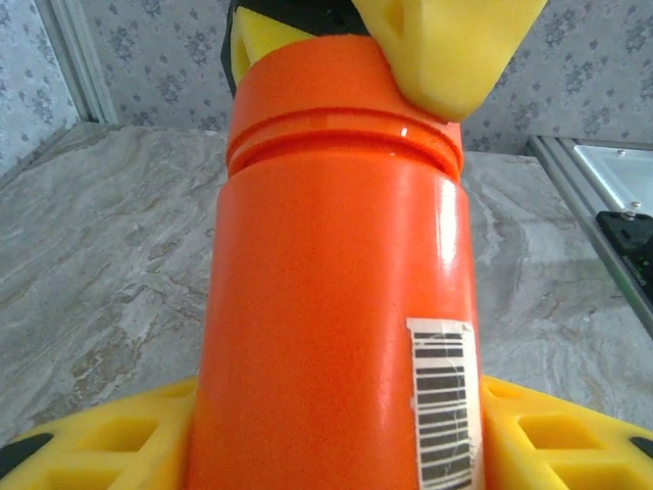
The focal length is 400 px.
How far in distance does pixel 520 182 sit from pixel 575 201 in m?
0.074

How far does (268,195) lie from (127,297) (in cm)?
35.8

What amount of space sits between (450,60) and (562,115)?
2.308ft

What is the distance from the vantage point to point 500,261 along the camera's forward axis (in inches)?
17.05

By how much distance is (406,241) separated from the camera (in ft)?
0.200

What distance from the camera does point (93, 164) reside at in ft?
1.728

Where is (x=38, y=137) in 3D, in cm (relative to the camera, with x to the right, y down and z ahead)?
(-41.6, -15.4, 56.2)

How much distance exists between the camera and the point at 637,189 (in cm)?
56.1

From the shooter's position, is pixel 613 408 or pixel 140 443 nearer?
pixel 140 443

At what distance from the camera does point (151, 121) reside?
68.8 cm

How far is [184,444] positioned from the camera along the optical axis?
63 millimetres

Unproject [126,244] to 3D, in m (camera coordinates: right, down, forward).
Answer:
(-0.216, -0.001, 0.418)

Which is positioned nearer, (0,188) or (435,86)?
(435,86)

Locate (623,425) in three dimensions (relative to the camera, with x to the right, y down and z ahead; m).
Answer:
(0.047, 0.029, 0.064)

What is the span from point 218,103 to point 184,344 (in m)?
0.457

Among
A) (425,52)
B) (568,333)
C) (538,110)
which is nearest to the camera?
(425,52)

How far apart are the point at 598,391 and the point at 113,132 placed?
671mm

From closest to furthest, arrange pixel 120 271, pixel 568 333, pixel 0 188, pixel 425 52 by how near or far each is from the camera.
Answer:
pixel 425 52
pixel 568 333
pixel 120 271
pixel 0 188

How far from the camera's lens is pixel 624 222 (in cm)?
48.2

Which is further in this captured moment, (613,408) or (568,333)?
(568,333)

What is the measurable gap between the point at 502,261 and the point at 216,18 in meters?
0.511

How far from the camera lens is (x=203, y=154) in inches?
22.07

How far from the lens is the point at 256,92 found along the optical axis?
72 millimetres
